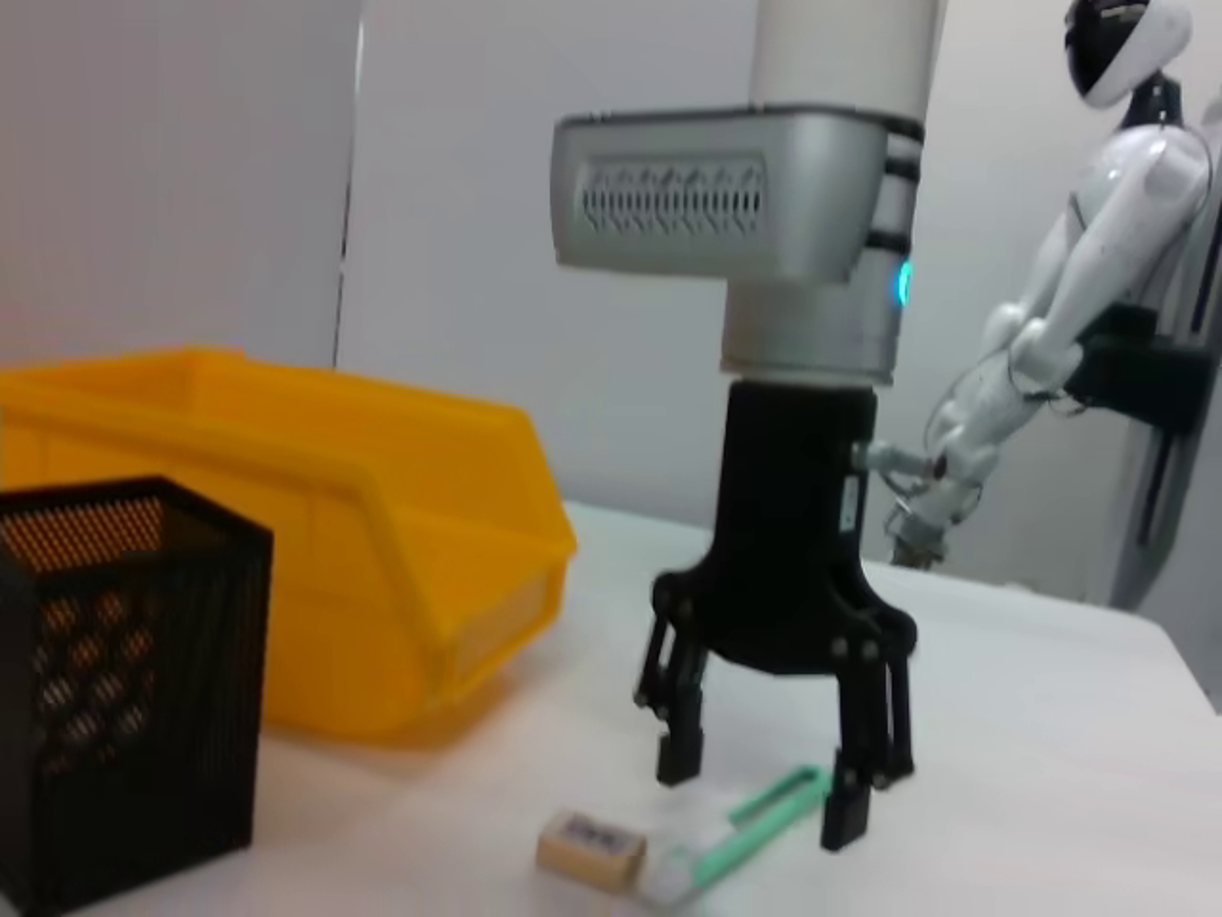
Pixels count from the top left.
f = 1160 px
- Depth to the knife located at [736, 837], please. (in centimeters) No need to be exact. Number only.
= 41
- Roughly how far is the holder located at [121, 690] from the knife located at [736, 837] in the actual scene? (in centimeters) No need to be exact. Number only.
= 21
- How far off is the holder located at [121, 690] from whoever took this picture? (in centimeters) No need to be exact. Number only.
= 33
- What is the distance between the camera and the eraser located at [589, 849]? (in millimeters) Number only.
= 384
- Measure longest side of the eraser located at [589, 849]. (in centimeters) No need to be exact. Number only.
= 3
